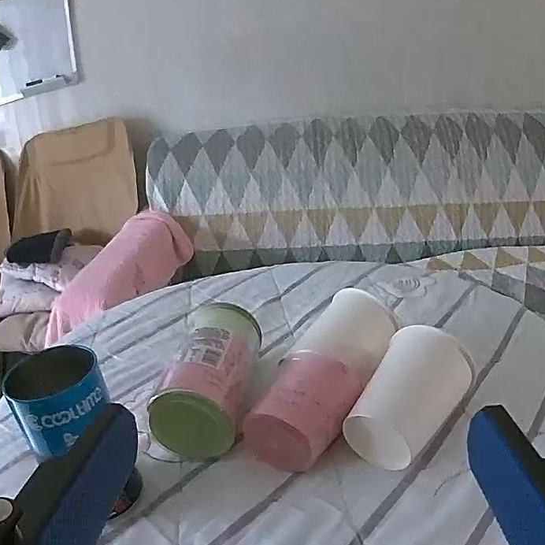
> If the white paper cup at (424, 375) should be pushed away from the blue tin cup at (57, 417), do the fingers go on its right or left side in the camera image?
Left
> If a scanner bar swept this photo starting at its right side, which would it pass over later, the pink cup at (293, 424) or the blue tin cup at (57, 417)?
The blue tin cup
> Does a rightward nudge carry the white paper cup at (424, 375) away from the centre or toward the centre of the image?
Away from the centre
